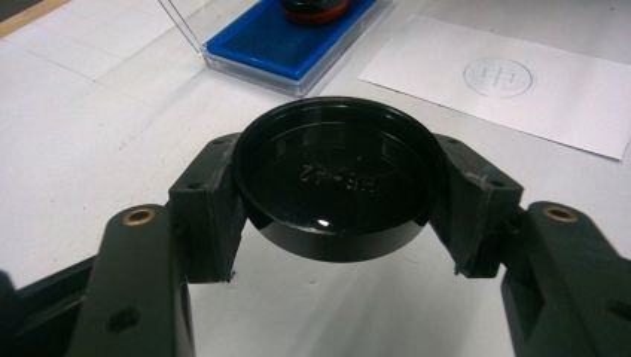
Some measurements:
Depth estimate for point <267, 46>, please. Measure in millimeters. 224 mm
Of the two, the round black cap at <334, 179> and point <517, 104>, which one is farther back? point <517, 104>
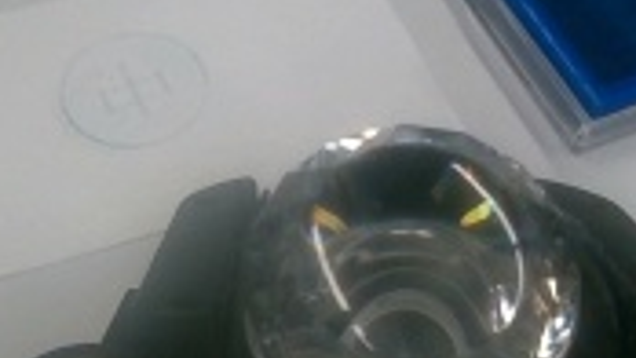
Depth estimate for point <520, 89>, please. Measure in millimeters. 223 mm
Of the two, point <133, 89> and point <213, 301>, which one is farther back? point <133, 89>
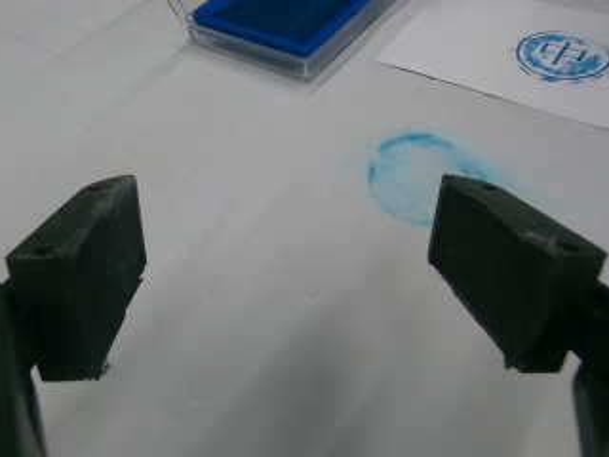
Depth estimate for the card at <550, 65>, please. Measure in millimeters. 205 mm
Of the two, point <16, 326> and point <292, 42>, which one is farther back? point <292, 42>
